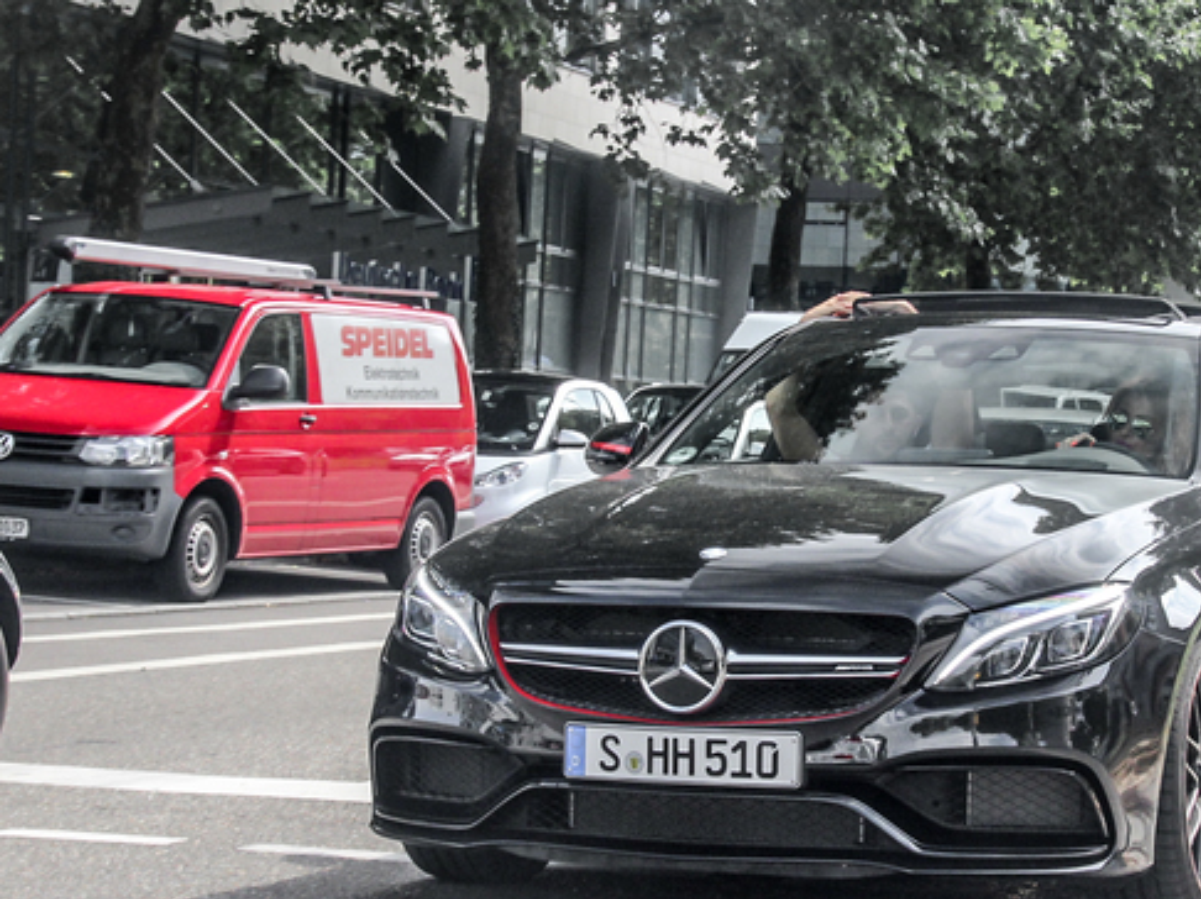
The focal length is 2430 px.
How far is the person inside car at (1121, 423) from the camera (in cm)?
666.0
